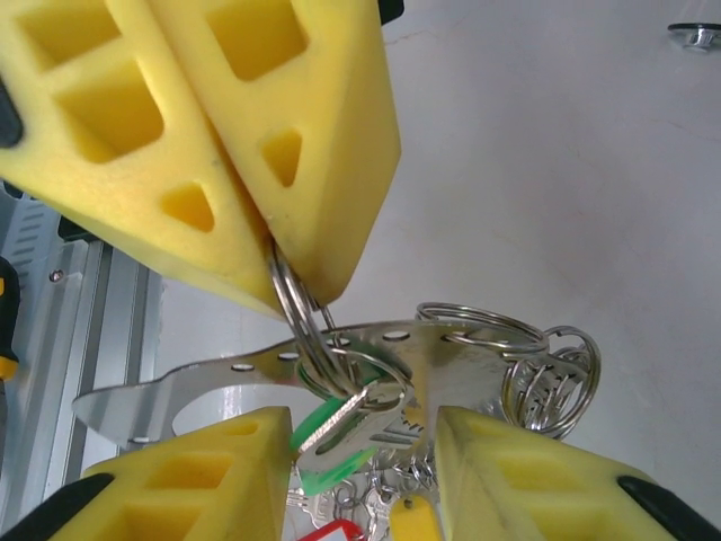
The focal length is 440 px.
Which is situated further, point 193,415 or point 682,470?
point 193,415

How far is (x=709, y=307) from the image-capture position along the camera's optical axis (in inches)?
9.49

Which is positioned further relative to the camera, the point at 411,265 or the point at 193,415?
the point at 411,265

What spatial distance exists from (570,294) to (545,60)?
0.217m

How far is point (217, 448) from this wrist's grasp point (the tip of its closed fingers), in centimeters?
3.3

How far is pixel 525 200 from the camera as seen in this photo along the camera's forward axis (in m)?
0.293

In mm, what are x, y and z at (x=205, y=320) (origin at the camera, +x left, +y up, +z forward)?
(96, -32, 278)

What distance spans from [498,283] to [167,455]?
0.745 ft

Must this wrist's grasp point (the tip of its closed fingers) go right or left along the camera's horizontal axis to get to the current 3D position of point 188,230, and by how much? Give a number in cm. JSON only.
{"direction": "left", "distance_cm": 2.1}

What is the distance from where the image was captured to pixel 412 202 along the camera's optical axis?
305 millimetres

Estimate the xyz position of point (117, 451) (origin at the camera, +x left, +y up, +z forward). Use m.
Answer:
(0.134, -0.100, 0.244)

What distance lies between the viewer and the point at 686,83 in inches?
12.87

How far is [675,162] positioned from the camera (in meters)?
0.292

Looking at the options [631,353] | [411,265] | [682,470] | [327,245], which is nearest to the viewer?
[327,245]

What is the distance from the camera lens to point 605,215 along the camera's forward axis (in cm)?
27.9

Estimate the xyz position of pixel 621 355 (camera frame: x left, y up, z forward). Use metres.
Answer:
(-0.140, -0.045, 0.234)

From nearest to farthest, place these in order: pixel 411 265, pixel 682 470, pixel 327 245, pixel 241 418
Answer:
pixel 327 245 < pixel 241 418 < pixel 682 470 < pixel 411 265

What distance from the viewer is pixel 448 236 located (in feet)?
0.940

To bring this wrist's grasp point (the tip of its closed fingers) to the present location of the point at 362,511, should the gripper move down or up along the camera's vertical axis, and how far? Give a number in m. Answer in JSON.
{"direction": "down", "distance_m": 0.083}

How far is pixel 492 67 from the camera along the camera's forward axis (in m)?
0.364

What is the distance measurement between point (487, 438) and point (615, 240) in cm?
24.1

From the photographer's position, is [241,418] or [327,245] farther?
[241,418]

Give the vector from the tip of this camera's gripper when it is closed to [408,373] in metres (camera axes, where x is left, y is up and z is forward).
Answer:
(-0.010, 0.011, 0.003)

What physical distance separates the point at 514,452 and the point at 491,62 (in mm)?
370

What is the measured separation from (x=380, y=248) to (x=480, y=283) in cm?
6.7

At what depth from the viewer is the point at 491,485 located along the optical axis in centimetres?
6.2

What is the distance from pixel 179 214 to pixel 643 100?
0.377 meters
